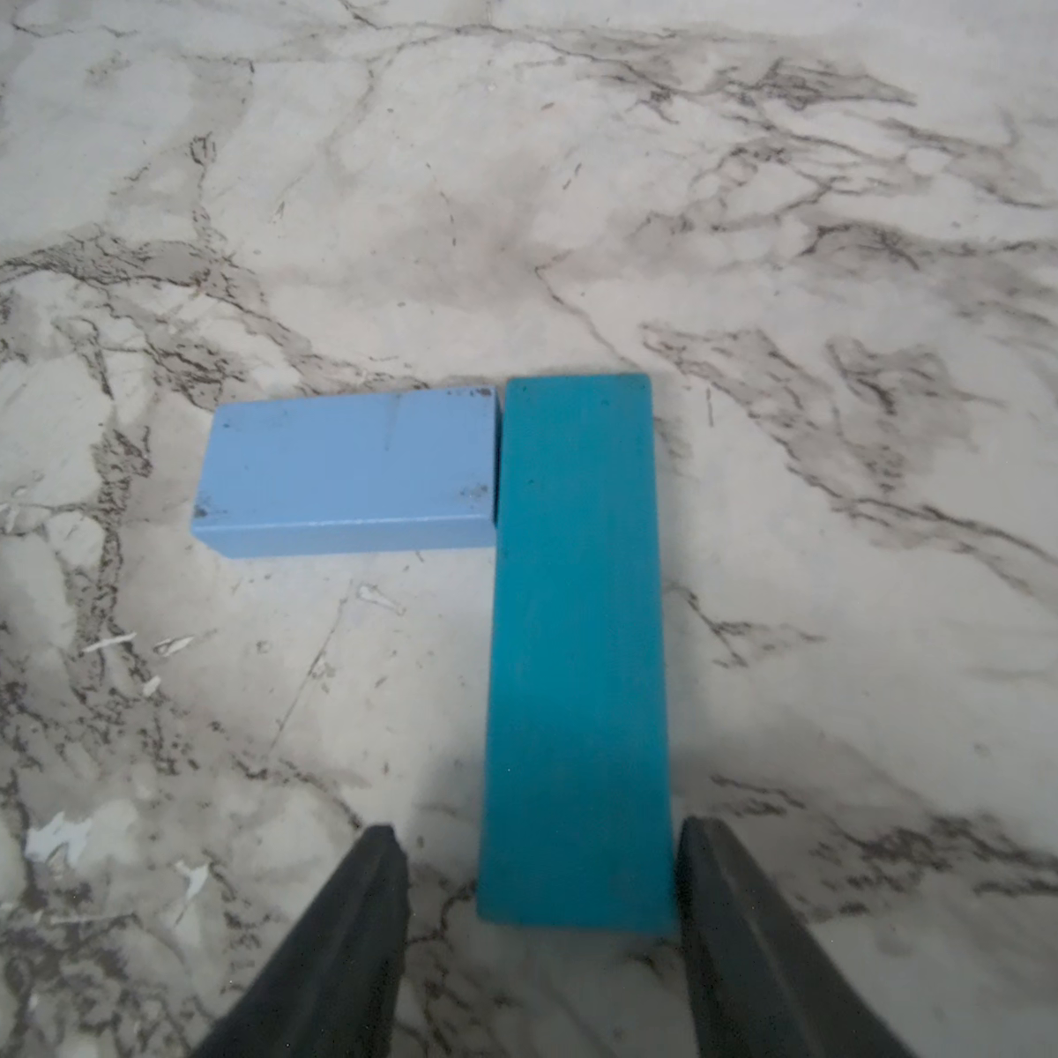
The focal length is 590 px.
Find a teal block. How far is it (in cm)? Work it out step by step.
Location: (578, 835)
Edge pixels: (492, 659), (662, 654)
Apparent span = sqrt((662 - 492)^2 + (659 - 654)^2) = 170 px
Physical span: about 2.8 cm
Depth = focal length * physical span / apparent span = 590 * 2.8 / 170 = 9.7 cm
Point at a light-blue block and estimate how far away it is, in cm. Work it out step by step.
Location: (367, 472)
Edge pixels: (200, 479), (496, 466)
Apparent span = sqrt((496 - 200)^2 + (479 - 466)^2) = 296 px
Physical span: about 6.0 cm
Depth = focal length * physical span / apparent span = 590 * 6.0 / 296 = 12.0 cm
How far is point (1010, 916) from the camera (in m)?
0.091
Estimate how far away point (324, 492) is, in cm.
11.4
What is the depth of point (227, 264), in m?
0.159
